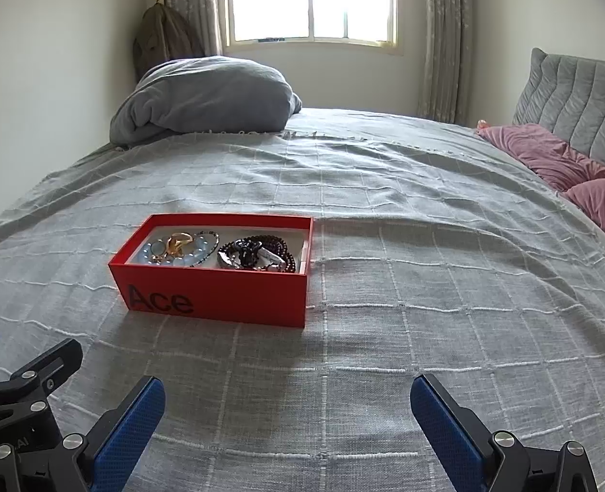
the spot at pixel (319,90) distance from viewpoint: 88in.
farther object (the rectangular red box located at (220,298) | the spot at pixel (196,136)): The spot at pixel (196,136).
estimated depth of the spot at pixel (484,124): 51in.
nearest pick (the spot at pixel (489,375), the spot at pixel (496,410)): The spot at pixel (496,410).
